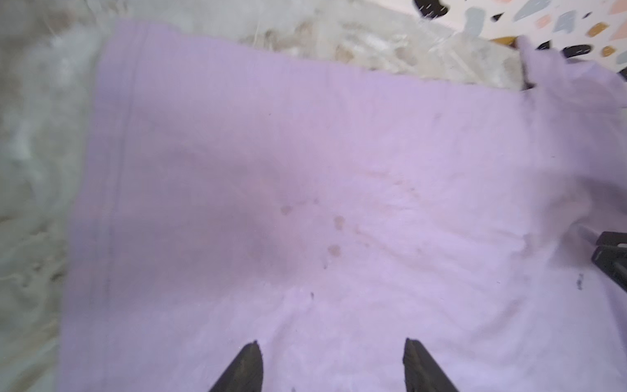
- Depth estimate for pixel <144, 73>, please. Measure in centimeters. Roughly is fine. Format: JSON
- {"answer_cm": 20}
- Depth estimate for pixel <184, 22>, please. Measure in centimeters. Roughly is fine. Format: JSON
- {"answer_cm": 22}
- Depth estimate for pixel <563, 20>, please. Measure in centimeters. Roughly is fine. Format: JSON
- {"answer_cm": 34}
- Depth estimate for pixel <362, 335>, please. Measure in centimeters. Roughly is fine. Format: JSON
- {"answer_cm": 19}
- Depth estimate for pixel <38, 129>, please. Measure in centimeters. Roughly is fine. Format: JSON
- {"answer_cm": 17}
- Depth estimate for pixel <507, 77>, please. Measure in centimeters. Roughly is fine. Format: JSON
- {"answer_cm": 32}
